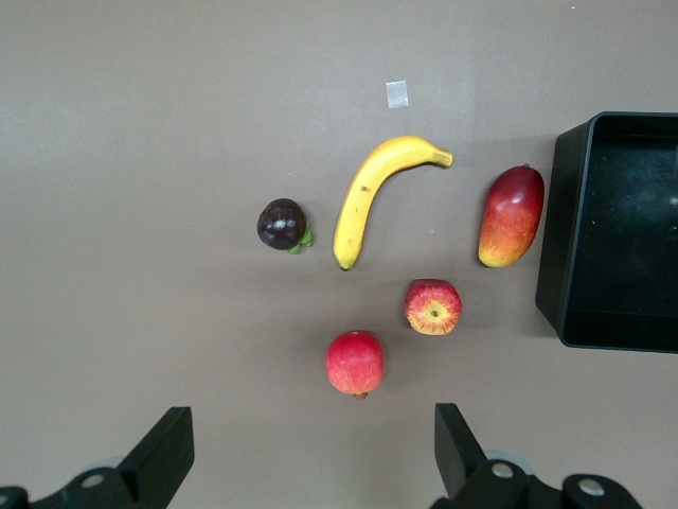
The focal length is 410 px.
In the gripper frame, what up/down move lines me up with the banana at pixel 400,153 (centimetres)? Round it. 16 up
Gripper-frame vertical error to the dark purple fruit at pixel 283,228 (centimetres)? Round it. 7 up
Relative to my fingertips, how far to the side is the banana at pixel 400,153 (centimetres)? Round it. 8 to the right
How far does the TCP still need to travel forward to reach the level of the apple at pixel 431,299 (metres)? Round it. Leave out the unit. 0.31
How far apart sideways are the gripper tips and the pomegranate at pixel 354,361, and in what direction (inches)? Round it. 1 to the right
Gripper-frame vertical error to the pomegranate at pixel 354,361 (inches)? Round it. 4 down
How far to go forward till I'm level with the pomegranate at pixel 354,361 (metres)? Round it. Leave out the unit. 0.33
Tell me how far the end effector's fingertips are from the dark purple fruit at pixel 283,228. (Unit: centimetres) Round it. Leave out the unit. 34
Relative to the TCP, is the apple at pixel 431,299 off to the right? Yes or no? yes
